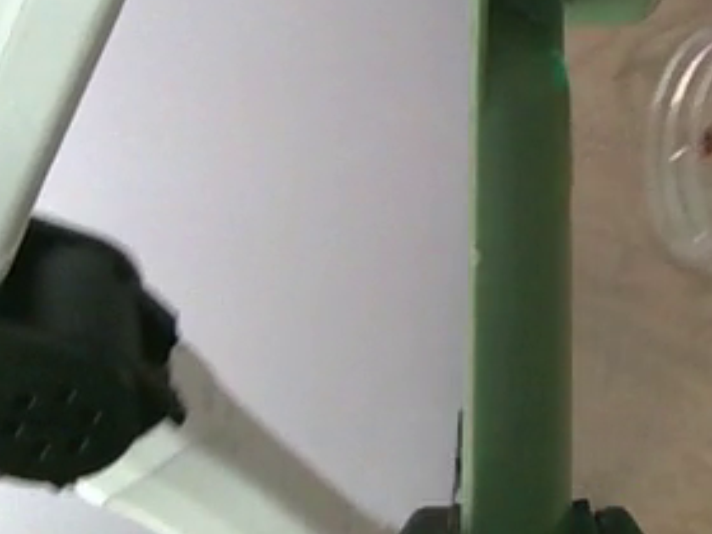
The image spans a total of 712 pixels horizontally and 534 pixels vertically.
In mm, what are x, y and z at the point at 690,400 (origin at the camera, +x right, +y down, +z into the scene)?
(169, 68, 488)

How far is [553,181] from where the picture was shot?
0.275 ft

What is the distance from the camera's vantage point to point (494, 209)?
83 millimetres

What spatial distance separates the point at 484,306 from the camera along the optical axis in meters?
0.08

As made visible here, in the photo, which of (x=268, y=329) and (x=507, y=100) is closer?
(x=507, y=100)

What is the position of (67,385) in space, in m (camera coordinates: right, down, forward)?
(-0.102, 0.042, 0.378)

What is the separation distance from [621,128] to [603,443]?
19.0 centimetres

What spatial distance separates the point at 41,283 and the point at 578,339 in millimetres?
350

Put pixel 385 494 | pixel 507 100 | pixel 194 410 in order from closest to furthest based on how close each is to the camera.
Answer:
pixel 507 100 → pixel 194 410 → pixel 385 494

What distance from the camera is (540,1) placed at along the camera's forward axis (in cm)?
8.8

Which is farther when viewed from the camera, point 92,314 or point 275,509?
point 275,509

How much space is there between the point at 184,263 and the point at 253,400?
0.13 m

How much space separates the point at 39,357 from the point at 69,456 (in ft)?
0.15

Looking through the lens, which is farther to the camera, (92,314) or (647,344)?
(647,344)

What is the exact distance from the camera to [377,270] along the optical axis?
0.84 metres

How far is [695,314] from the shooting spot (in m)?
0.48

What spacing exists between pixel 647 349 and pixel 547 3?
0.48 metres

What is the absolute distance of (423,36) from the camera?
0.81 m

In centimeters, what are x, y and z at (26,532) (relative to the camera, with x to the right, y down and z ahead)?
(-25.4, 20.7, 83.5)

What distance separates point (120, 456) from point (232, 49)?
1.498 ft

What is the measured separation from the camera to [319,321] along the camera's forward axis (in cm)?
84.4

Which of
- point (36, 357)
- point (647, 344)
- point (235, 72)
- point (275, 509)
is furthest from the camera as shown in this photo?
point (235, 72)

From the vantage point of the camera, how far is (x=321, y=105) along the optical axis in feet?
2.66
